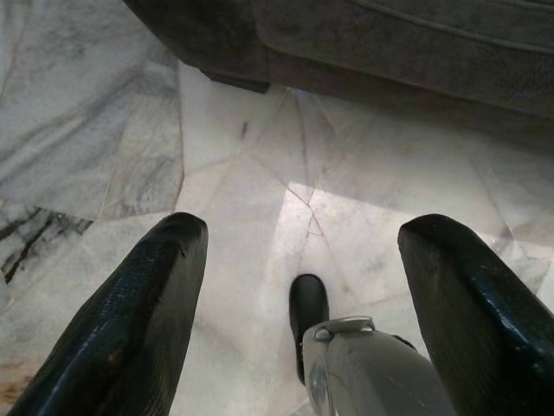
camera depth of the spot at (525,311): 5.9 centimetres
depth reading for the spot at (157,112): 69.6 centimetres
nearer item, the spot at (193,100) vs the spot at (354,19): the spot at (354,19)
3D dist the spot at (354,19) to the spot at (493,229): 50.1 centimetres
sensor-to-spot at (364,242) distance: 64.3 centimetres
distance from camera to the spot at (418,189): 65.3 centimetres
